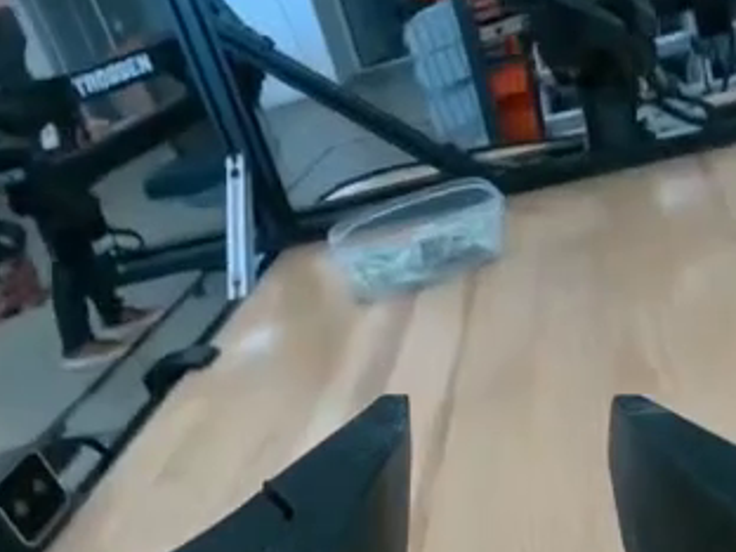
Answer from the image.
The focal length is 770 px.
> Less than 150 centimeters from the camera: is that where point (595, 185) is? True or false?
true
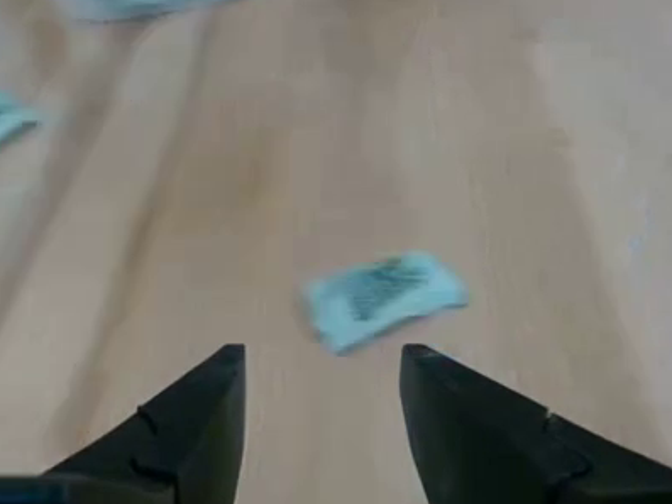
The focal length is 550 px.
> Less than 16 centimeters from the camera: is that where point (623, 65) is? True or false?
false
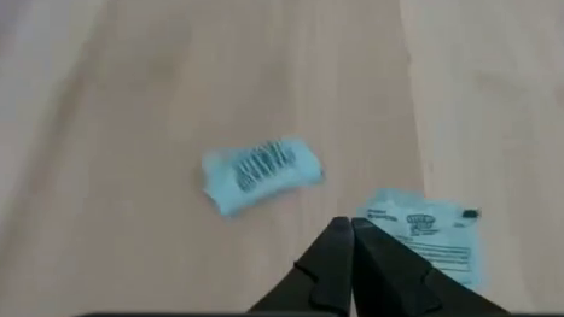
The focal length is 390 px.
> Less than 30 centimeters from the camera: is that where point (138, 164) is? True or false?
true
